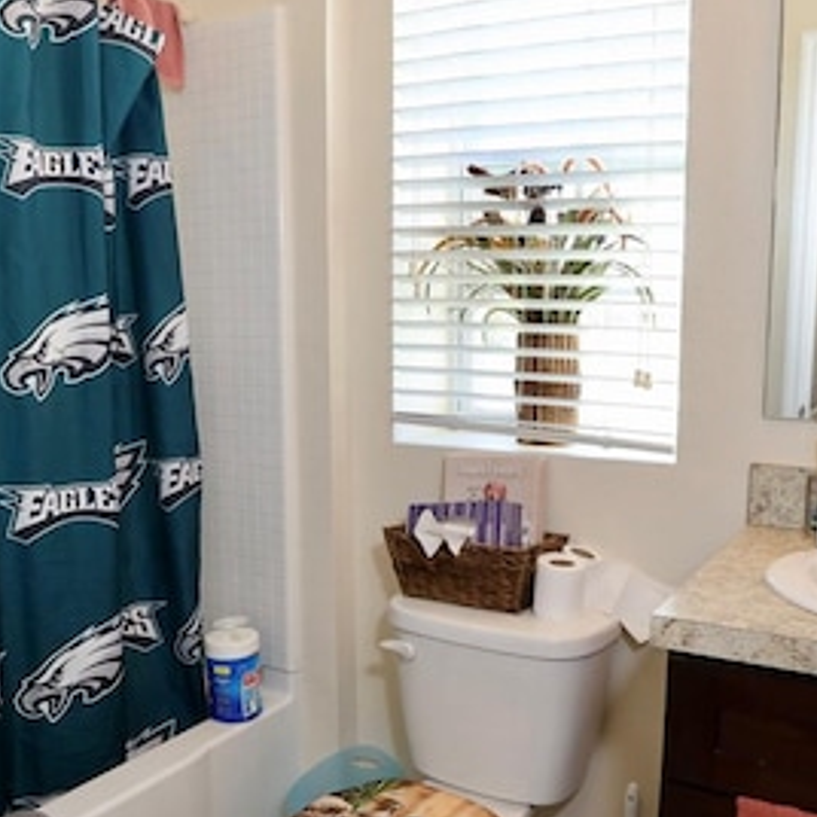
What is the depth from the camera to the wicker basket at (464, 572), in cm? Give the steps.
Edges: (382, 532), (565, 542)
Actual size across the view: about 31.8 cm
Size in pixels = sqrt((565 - 382)^2 + (542 - 532)^2) = 183 px
Focal length: about 1000 px
Distance from the camera = focal length * actual size / size in pixels = 1000 * 31.8 / 183 = 173.8 cm
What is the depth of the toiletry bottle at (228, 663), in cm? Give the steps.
Edges: (230, 616), (235, 723)
Actual size across the view: about 21.6 cm
Size in pixels = sqrt((235 - 230)^2 + (723 - 616)^2) = 107 px
Distance from the camera = focal length * actual size / size in pixels = 1000 * 21.6 / 107 = 201.9 cm
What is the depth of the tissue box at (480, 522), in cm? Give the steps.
Edges: (406, 523), (528, 523)
Actual size across the view: about 22.3 cm
Size in pixels = 528 - 406 = 122 px
Distance from the camera = focal length * actual size / size in pixels = 1000 * 22.3 / 122 = 182.8 cm
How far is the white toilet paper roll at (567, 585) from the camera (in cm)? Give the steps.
Edges: (566, 549), (566, 618)
Actual size across the view: about 12.0 cm
Size in pixels = 618 - 549 = 69 px
Distance from the camera = focal length * actual size / size in pixels = 1000 * 12.0 / 69 = 173.9 cm
